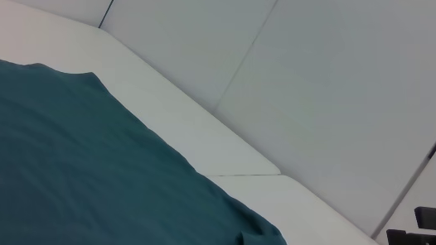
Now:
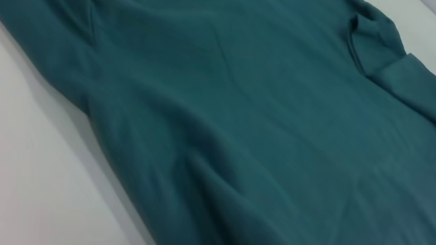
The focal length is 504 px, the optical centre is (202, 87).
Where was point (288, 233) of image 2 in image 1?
out of view
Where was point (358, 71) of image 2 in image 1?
out of view
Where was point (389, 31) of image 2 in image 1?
[276, 243]
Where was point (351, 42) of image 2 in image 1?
out of view
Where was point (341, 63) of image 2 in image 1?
out of view
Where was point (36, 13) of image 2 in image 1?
out of view
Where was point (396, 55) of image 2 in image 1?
out of view
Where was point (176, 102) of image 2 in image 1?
out of view
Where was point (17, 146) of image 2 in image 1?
out of view
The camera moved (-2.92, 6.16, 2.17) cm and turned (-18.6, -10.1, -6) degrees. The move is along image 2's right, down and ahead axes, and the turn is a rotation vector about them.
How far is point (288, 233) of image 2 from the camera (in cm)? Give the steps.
In image 1: out of view, so can't triangulate
Depth by eye ≈ 27.7 cm
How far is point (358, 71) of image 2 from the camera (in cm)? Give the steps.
In image 1: out of view, so can't triangulate
Depth by eye ≈ 48.7 cm
